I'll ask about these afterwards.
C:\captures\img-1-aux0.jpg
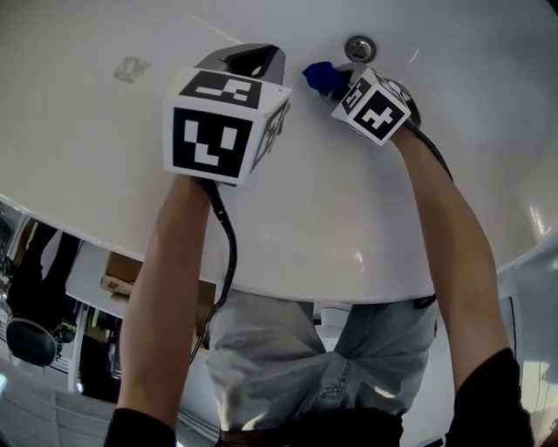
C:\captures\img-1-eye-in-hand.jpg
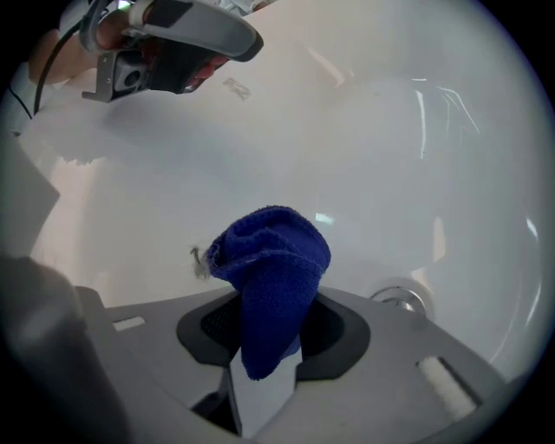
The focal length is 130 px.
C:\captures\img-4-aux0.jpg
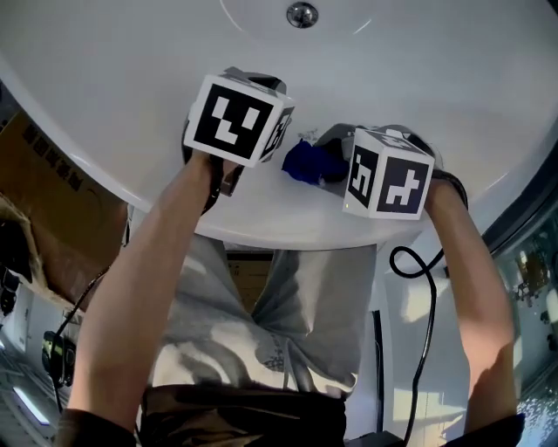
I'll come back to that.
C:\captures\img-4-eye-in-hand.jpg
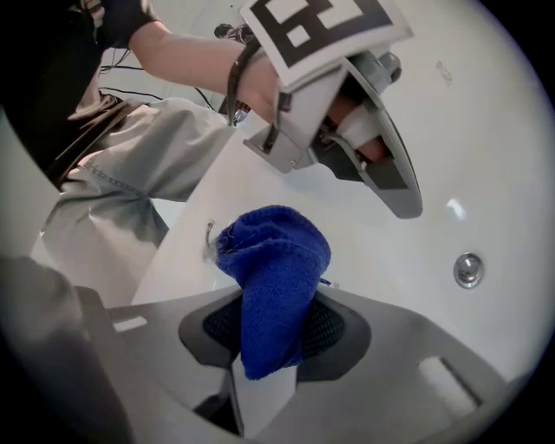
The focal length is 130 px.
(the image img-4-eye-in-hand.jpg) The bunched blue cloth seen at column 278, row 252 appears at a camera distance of 0.074 m.
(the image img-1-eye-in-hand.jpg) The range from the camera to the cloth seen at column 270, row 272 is 0.066 m.
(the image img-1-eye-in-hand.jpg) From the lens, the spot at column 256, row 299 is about 0.067 m away.
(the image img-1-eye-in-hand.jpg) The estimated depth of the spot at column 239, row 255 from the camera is 0.074 m.
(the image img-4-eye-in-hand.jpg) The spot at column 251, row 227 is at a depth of 0.083 m.
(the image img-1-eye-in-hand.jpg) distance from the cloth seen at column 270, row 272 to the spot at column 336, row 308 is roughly 0.042 m
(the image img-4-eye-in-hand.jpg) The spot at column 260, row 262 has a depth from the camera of 0.075 m.
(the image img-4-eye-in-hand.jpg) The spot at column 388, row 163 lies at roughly 0.063 m from the camera.
